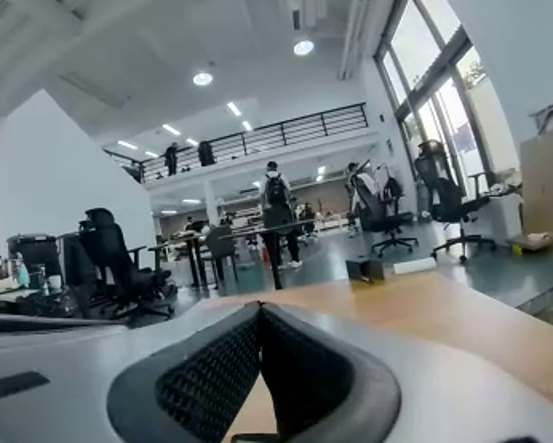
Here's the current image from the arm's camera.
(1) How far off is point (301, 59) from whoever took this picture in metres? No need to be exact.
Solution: 6.0 meters
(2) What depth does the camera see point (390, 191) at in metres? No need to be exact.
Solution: 5.0 meters
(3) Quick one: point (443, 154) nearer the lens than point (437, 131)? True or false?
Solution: true
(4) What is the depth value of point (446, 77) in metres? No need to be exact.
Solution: 3.1 meters
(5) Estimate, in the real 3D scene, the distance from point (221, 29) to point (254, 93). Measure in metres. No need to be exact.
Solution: 2.1 meters
